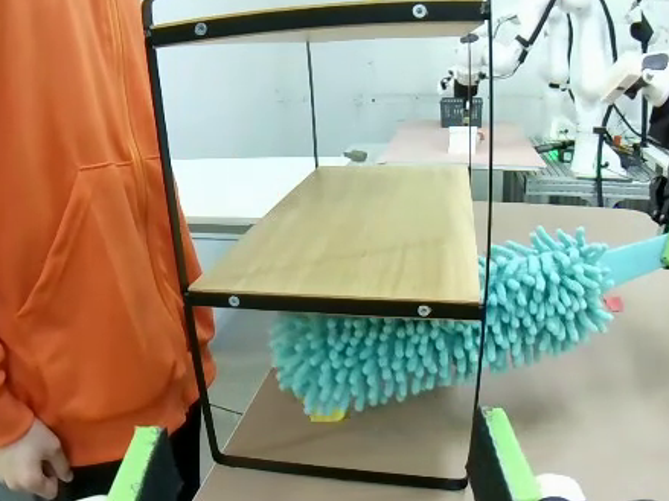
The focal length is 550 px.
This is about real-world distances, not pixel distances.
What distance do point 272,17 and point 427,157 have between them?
66.22 inches

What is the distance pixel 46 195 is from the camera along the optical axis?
0.489 meters

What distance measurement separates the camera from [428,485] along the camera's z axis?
394 millimetres

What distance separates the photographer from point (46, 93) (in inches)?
18.22

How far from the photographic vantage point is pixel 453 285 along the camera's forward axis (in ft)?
1.171

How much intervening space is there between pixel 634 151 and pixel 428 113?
59.30 inches

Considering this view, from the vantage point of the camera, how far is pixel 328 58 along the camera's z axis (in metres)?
3.492

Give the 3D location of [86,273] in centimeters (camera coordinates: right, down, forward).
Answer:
(-25.4, 2.1, 52.3)

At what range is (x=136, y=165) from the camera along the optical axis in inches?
23.02

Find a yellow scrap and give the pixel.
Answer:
[326, 414]

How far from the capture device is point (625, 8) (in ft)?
9.673

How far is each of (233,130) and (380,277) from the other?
256.5cm

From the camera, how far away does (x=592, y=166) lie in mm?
1898

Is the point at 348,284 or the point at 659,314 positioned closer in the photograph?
the point at 348,284

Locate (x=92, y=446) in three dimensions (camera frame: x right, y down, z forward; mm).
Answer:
(-275, 224, 558)

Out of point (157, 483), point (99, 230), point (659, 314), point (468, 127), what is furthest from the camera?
point (468, 127)

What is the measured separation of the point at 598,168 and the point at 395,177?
1496 millimetres

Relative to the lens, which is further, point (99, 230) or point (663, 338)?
point (663, 338)
